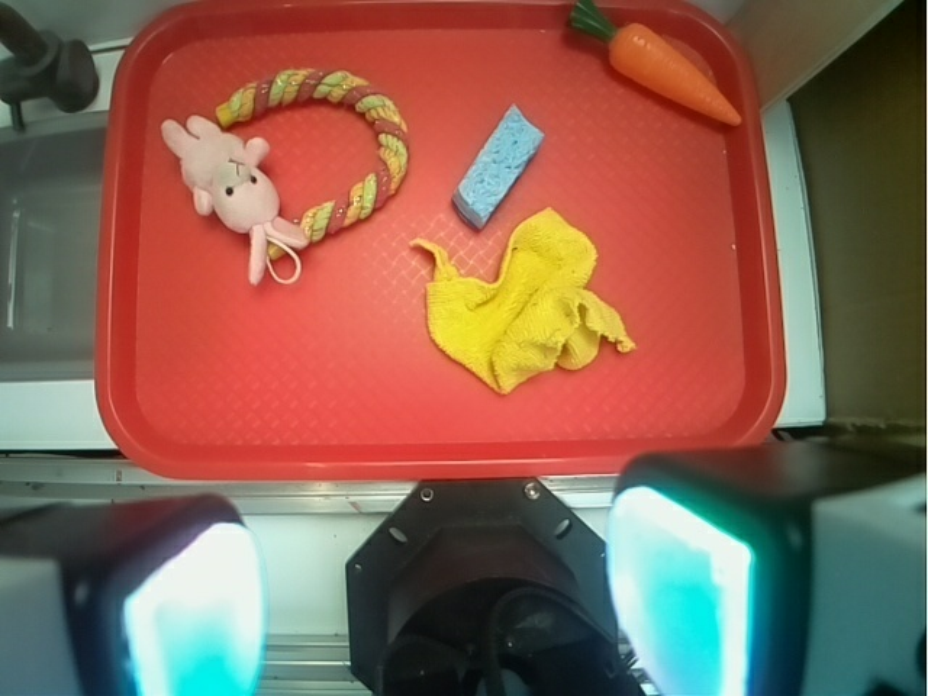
Question: For this image, determine the depth of the red tray. A rough figure will do. Answer in a sentence.
Answer: The red tray sits about 279 mm away.

Question: Give me a length estimate for the blue sponge. A rough figure will do. Tell me briefly.
Answer: 68 mm, roughly.

Question: Tell me how far into the scene the orange carrot sits, measured from the camera. A rough figure will do. Tell me briefly.
Answer: Close to 279 mm.

